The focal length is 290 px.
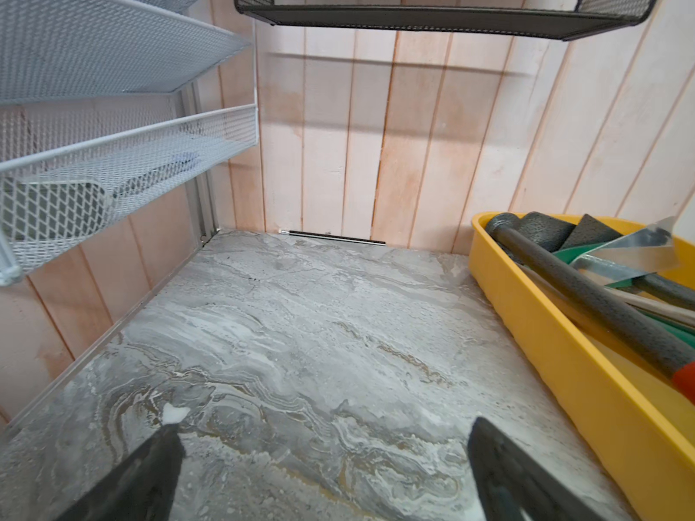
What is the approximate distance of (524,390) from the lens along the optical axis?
26.7cm

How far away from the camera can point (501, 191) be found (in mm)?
460

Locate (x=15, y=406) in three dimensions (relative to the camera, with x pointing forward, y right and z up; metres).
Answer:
(0.205, -0.261, -0.107)

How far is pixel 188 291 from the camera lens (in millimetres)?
335

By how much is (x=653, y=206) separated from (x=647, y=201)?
0.042 feet

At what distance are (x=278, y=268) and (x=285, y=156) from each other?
17.9cm

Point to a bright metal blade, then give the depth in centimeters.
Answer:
(646,245), 36.6 centimeters

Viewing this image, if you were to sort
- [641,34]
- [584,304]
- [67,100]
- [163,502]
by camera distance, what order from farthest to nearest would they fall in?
[641,34] → [584,304] → [67,100] → [163,502]

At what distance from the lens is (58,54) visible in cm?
18.2

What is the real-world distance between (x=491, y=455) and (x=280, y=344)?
226 millimetres

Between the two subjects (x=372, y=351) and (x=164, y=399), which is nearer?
(x=164, y=399)

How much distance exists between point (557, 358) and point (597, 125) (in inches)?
13.17

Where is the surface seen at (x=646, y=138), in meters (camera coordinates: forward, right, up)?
(0.413, 0.383, 0.148)

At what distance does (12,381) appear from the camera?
8.76 inches

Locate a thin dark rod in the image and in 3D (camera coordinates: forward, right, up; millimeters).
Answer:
[334,237], at (480, -24, 35)

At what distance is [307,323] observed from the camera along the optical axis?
309 mm

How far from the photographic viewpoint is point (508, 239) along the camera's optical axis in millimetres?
359

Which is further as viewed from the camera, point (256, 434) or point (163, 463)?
point (256, 434)

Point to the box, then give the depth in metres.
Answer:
(547, 361), 0.258 metres

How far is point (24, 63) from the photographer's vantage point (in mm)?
167
